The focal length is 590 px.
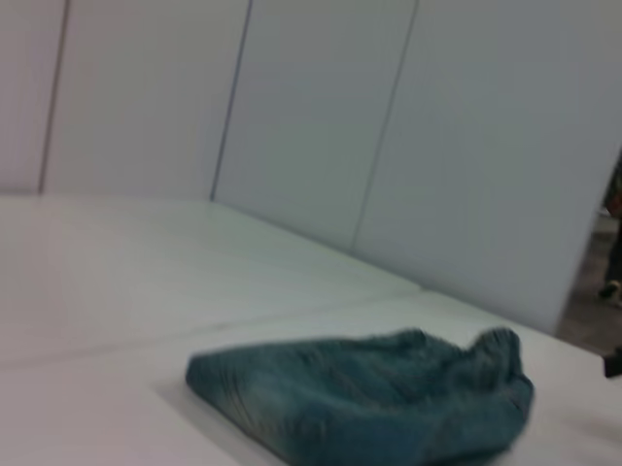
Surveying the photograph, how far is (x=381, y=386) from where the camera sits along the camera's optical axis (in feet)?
1.648

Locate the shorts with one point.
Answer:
(369, 404)

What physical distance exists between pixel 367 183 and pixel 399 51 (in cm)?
23.8

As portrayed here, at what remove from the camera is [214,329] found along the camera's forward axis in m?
0.607

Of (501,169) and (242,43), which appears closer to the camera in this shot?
(501,169)

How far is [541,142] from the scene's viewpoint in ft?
3.009

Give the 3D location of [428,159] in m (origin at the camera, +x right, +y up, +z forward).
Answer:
(0.215, 0.133, 1.031)

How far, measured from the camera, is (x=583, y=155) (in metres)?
0.882

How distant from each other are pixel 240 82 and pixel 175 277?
0.653 meters

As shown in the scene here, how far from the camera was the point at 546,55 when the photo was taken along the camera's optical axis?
90.8cm

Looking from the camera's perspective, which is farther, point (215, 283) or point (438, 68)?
point (438, 68)

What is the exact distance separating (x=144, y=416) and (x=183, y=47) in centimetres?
84.7

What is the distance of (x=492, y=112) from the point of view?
3.150 ft

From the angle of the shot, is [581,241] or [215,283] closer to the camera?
[215,283]

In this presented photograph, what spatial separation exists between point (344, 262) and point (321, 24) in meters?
0.472

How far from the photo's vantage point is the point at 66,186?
1.058 m

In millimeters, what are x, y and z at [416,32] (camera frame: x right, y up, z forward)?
(193, 352, 1030)

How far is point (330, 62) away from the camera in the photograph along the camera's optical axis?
1.135 meters
